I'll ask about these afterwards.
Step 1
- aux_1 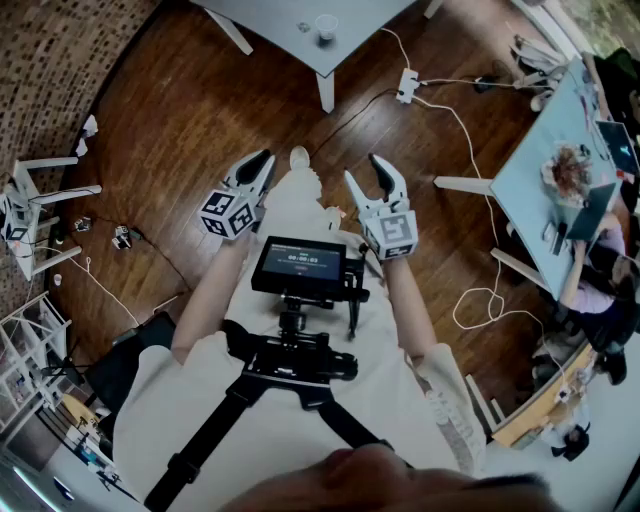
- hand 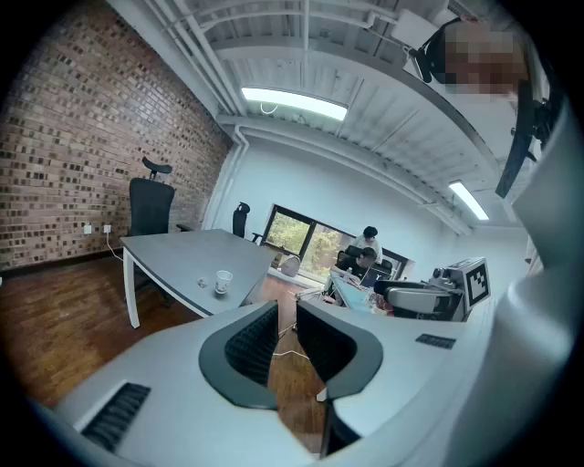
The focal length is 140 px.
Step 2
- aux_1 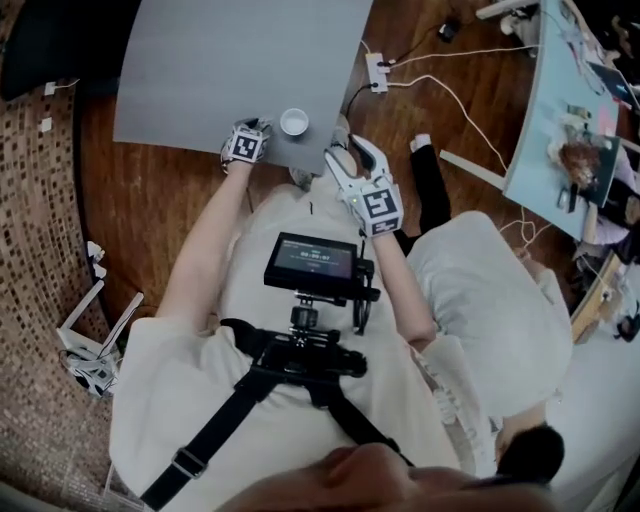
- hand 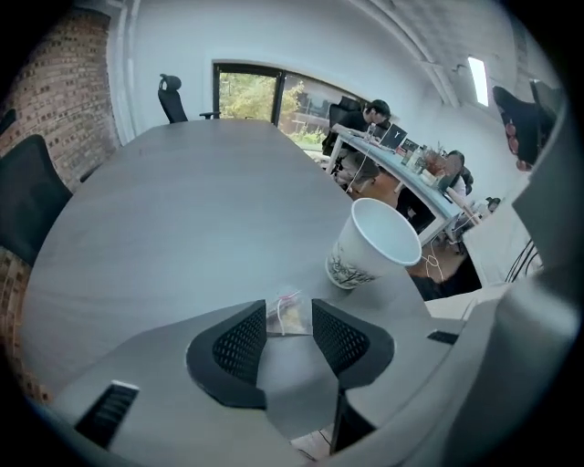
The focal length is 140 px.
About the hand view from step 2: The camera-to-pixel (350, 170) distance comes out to 4.6 feet.
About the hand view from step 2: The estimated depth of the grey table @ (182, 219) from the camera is 0.5 feet.
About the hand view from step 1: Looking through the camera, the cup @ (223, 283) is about 1.8 feet away.
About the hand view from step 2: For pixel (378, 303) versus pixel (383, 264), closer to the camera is pixel (383, 264).
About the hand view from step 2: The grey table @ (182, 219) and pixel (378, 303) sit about 0.9 feet from each other.
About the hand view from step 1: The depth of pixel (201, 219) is 8.5 feet.
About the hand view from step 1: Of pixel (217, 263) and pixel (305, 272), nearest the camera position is pixel (217, 263).
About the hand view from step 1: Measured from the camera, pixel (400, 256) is 9.1 feet away.
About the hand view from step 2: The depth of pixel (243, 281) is 0.4 feet.
